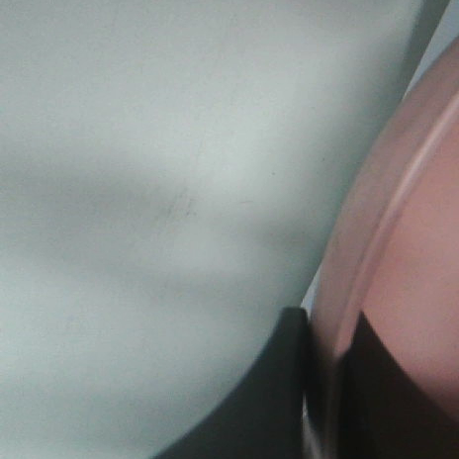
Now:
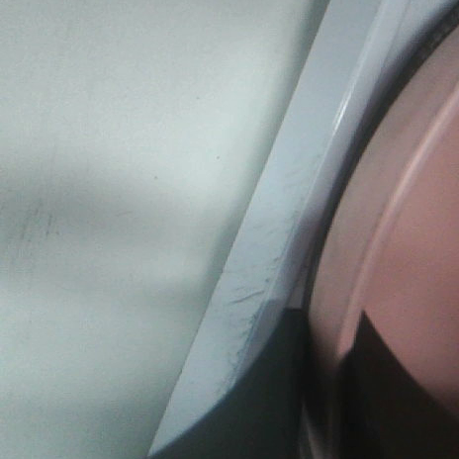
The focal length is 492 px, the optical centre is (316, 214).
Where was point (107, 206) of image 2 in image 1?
[233, 194]
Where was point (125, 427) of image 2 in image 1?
[227, 386]
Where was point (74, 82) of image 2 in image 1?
[221, 90]
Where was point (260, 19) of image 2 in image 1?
[372, 41]
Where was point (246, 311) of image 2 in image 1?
hidden
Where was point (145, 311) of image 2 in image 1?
[253, 287]
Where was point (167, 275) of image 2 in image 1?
[274, 258]
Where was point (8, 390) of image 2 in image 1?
[142, 342]
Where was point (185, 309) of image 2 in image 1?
[285, 289]
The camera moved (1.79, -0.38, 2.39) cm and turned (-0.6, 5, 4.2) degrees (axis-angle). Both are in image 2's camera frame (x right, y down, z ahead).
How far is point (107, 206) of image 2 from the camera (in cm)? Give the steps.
Same point in image 1: (233, 194)
Lens distortion: small
Without the rotation = (233, 194) rotated by (0.6, -5, -4.2) degrees = (187, 196)
Disparity in x = 187 − 107 = 80 px
Pixels from centre = 187 − 316 = -129 px
Depth = (focal length × move right − pixels from centre × move ahead) ÷ disparity = (492 × 1.79 − (-129) × 2.39) ÷ 80 = (880.68 − (-308.31)) ÷ 80 = 1188.99 ÷ 80 = 14.9 cm
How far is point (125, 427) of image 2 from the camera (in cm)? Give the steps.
Same point in image 1: (227, 386)
Lens distortion: small
Without the rotation = (227, 386) rotated by (0.6, -5, -4.2) degrees = (195, 391)
Disparity in x = 195 − 125 = 70 px
Pixels from centre = 195 − 316 = -121 px
Depth = (focal length × move right − pixels from centre × move ahead) ÷ disparity = (492 × 1.79 − (-121) × 2.39) ÷ 70 = (880.68 − (-289.19)) ÷ 70 = 1169.87 ÷ 70 = 16.7 cm
